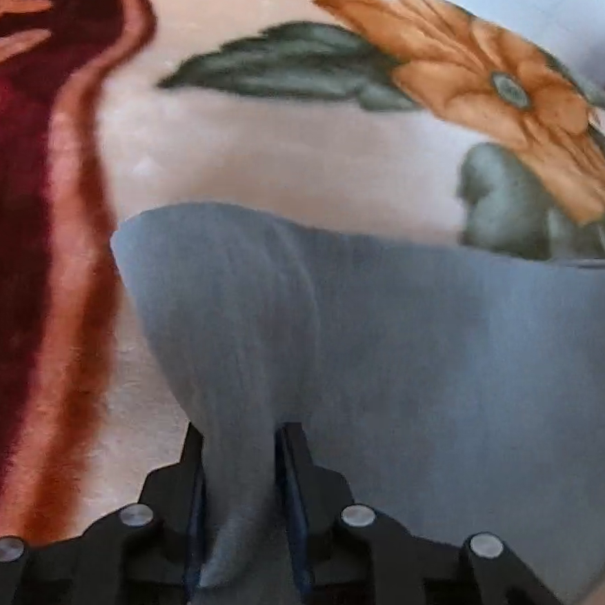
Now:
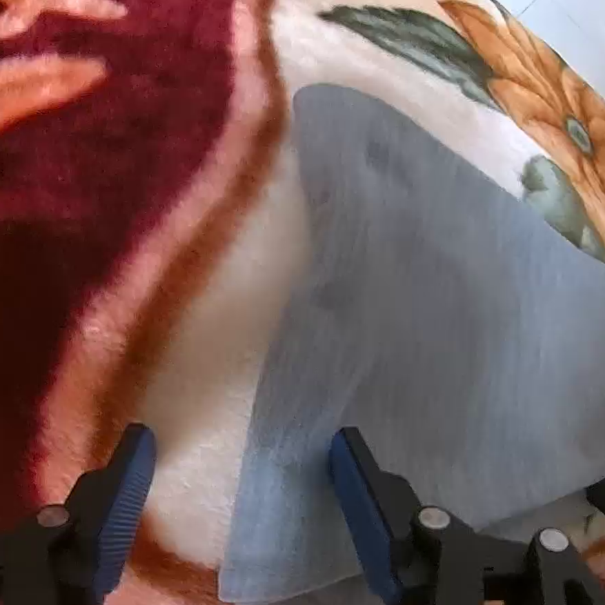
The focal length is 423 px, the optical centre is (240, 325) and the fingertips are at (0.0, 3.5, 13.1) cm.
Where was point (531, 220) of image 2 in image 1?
[478, 264]
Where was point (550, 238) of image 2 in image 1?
[508, 274]
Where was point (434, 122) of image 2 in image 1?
[327, 169]
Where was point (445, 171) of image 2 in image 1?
[337, 268]
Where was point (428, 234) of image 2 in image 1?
[328, 371]
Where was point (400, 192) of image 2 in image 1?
[281, 332]
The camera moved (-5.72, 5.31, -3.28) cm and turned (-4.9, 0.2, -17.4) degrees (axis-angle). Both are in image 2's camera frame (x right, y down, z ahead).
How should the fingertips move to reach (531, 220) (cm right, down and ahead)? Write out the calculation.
Same point in image 1: (478, 264)
Lens distortion: too large to triangulate
Estimated depth ≈ 20.9 cm
Right of the camera ≈ 17.9 cm
Down from the camera ≈ -6.5 cm
Offset = (right, down, depth) - fingertips = (17.9, -6.5, 20.9) - (0.0, 3.5, 13.1) = (17.9, -10.0, 7.8) cm
Between the fingers? no
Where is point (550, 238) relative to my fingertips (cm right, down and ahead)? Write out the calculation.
Same point in image 1: (508, 274)
Lens distortion: too large to triangulate
Estimated depth ≈ 21.0 cm
Right of the camera ≈ 19.6 cm
Down from the camera ≈ -5.5 cm
Offset = (right, down, depth) - fingertips = (19.6, -5.5, 21.0) - (0.0, 3.5, 13.1) = (19.6, -9.0, 7.9) cm
Between the fingers? no
